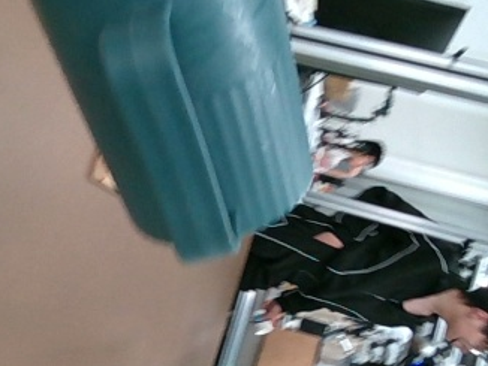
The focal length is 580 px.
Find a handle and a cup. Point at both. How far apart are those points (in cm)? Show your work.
Handle: pixel (162, 171), depth: about 17.4 cm
Cup: pixel (162, 18), depth: about 15.1 cm
Offset in the image plane: about 3.8 cm
Depth offset = 17.4 - 15.1 = 2.3 cm
Total distance = sqrt(offset in the image plane^2 + depth offset^2) = sqrt(3.8^2 + 2.3^2) = 4.4 cm
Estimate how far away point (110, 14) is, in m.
0.154
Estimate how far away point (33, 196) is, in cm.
57.7
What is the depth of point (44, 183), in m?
0.590
